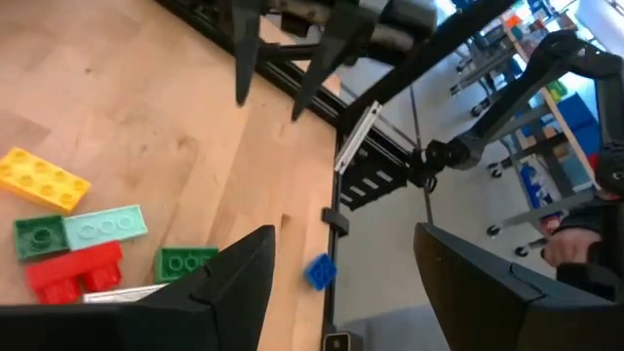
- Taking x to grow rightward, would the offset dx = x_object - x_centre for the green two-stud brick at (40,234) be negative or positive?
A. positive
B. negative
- B
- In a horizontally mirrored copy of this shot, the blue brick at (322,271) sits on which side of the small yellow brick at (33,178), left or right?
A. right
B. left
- B
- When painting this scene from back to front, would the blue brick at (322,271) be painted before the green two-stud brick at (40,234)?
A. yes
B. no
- A
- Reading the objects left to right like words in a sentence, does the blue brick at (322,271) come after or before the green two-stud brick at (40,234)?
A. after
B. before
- A
